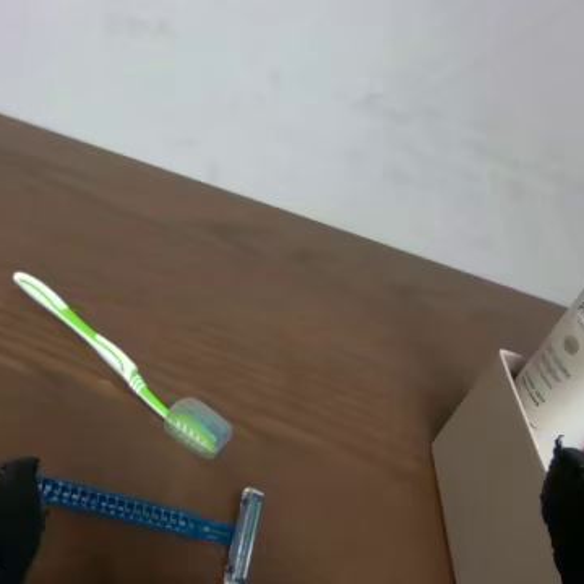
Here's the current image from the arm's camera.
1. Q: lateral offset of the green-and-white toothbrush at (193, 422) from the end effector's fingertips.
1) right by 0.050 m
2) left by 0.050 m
2) left by 0.050 m
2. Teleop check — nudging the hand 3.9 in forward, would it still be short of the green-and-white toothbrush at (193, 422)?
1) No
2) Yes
2) Yes
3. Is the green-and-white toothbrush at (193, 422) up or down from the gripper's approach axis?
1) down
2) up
1) down
